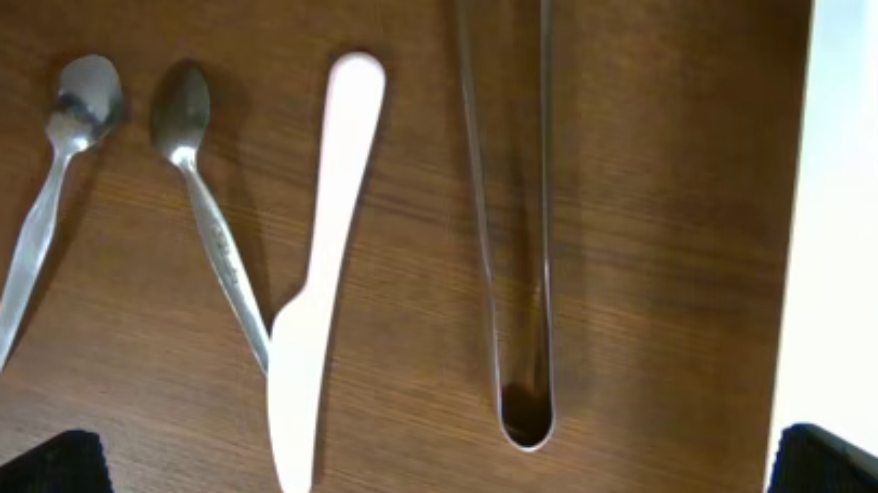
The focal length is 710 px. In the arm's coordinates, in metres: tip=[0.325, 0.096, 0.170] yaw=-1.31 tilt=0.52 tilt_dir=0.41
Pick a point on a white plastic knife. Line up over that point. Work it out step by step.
White plastic knife: pixel (301, 327)
Where the gripper would land: (481, 331)
Error right in the image ≈ -0.070 m
Error up in the image ≈ 0.001 m
Image right, in the arm's axes = (cos(yaw), sin(yaw)) = (cos(-1.31), sin(-1.31)) = (0.258, -0.966)
Image up, in the arm's axes = (-sin(yaw), cos(yaw)) = (0.966, 0.258)
Move = error right · image right + error up · image up = -0.070 · (0.258, -0.966) + 0.001 · (0.966, 0.258) = (-0.017, 0.068) m
Goal = tip + move = (0.325, 0.096) + (-0.017, 0.068) = (0.308, 0.164) m
Length of the move = √((-0.017)² + 0.068²) = 0.070 m
Lined up to begin with (within 0.02 m)? 0.070 ≥ 0.02, so no
